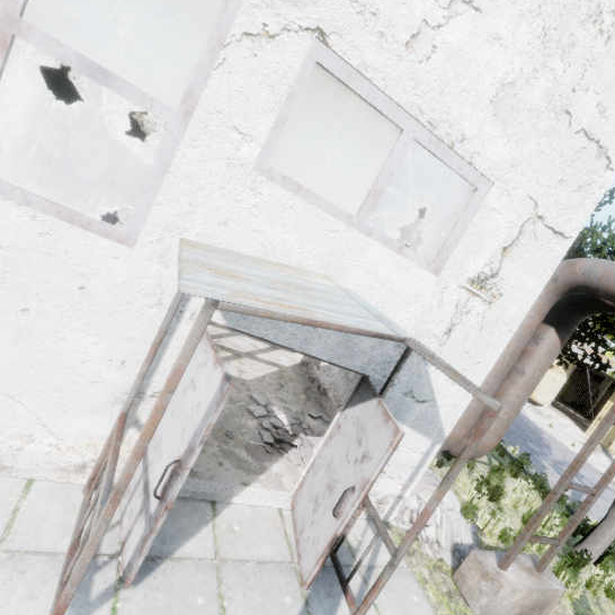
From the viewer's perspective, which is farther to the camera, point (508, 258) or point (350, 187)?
point (350, 187)

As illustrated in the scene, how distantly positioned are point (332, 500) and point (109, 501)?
263 centimetres

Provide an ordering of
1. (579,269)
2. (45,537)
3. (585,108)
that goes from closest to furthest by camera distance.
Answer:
(45,537) → (585,108) → (579,269)

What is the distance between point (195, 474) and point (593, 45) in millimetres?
7257

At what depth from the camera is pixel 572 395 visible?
37.3 meters

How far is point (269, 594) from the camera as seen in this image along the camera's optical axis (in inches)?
159

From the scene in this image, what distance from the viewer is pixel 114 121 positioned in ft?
58.1

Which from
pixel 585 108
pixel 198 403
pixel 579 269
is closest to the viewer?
pixel 198 403

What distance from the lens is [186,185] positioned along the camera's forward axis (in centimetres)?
332

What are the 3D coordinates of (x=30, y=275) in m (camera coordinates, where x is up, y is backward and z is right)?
(0.29, -3.22, -2.43)

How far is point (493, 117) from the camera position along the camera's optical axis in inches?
158

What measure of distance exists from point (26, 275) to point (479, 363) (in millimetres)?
5662

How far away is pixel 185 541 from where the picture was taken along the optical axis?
13.5ft

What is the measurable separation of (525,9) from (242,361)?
7.81 metres

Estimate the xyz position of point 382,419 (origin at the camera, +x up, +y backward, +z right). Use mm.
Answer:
(-1257, -4104, 851)

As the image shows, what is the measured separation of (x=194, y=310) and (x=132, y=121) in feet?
61.0

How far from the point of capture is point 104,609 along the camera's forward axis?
3.22m

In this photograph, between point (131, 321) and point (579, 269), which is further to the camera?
point (579, 269)

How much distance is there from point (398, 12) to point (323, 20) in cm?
77

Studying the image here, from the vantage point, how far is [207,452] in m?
5.40

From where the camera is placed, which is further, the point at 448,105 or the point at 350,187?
the point at 350,187

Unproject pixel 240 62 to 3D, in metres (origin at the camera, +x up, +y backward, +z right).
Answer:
(2.15, -3.09, -0.58)

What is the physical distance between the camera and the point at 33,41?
2673 millimetres
